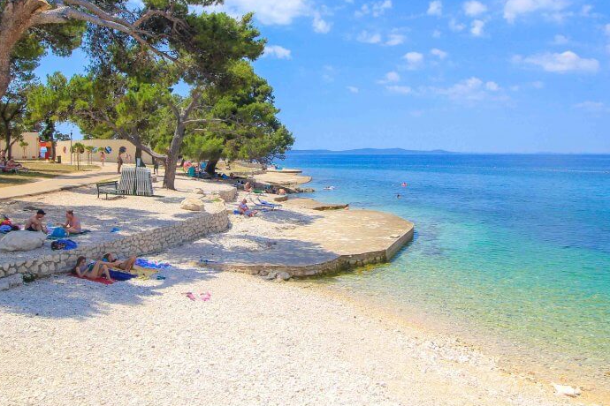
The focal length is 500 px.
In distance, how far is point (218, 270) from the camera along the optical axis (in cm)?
1245

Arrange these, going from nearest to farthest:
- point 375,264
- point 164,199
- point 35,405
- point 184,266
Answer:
1. point 35,405
2. point 184,266
3. point 375,264
4. point 164,199

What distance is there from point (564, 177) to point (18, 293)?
3284 inches

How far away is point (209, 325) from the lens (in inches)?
322

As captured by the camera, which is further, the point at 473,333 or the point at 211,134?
the point at 211,134

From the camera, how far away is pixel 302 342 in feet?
26.2

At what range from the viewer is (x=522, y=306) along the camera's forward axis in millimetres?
11789

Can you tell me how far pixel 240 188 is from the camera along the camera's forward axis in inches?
1323

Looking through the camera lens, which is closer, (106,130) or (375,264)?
(375,264)

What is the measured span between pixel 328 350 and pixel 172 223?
7.99 m

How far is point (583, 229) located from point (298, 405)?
78.6 ft

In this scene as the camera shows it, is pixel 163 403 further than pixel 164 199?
No

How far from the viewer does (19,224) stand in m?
12.0

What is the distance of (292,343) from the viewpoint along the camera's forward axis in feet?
25.9

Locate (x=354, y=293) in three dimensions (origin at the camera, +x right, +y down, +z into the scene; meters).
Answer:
(1.15, 2.12, 12.23)

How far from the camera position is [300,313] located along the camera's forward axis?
963cm

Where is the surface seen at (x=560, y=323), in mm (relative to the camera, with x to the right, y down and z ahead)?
(5219, 2440, 10716)

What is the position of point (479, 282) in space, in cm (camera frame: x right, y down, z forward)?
(467, 211, 1388)

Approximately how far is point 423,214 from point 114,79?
64.7 ft

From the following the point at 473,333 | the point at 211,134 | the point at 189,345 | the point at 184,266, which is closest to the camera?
the point at 189,345

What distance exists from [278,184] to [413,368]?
1282 inches

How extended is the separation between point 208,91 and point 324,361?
15418 mm

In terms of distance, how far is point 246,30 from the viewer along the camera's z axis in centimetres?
1710
